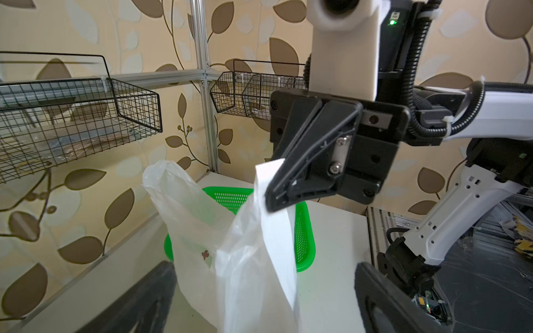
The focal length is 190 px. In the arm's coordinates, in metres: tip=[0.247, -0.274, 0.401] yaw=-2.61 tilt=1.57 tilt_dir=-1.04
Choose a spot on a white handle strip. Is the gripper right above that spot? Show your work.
White handle strip: pixel (273, 230)
Spot straight below the gripper: below the picture
Offset right in the picture ≈ 0.005 m
Offset up in the picture ≈ 0.018 m
Picture right, in the arm's axes = (cos(yaw), sin(yaw)) = (cos(-2.61), sin(-2.61)) = (-0.862, -0.507)
Picture up, in the arm's axes = (-sin(yaw), cos(yaw)) = (0.507, -0.862)
Move = offset right * picture right + offset up * picture up = 0.005 * (-0.862, -0.507) + 0.018 * (0.507, -0.862) = (0.005, -0.018) m
Goal = tip + move = (0.247, -0.274) + (0.005, -0.018) = (0.252, -0.292) m
Distance to move = sqrt(0.005^2 + (-0.018)^2) = 0.019 m
Lined up (within 0.02 m)? 0.019 < 0.02, so yes
